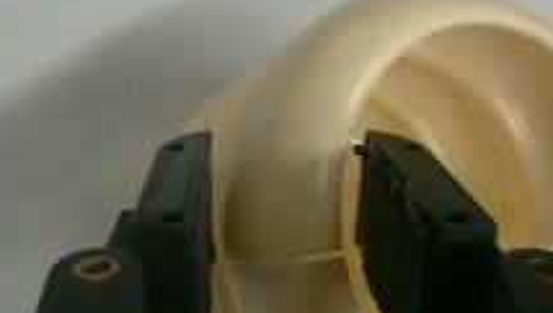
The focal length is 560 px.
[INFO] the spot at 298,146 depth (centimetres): 9
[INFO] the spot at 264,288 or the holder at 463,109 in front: spot at 264,288
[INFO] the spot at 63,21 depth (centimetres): 18
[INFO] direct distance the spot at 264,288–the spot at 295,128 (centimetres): 3
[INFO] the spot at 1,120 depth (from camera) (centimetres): 17
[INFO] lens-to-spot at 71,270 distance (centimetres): 7
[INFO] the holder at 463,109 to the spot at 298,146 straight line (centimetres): 10
